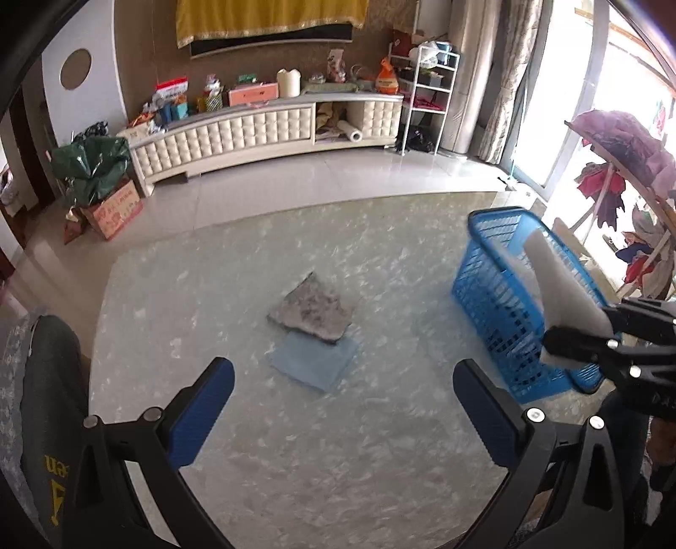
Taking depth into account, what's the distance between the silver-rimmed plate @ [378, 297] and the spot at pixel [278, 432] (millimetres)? I don't see any silver-rimmed plate in this image.
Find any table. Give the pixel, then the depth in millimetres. [338, 465], 224 mm
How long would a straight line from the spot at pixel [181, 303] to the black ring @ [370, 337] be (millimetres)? I can't see the black ring here.
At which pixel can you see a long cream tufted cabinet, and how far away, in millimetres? [254, 131], 1208 mm
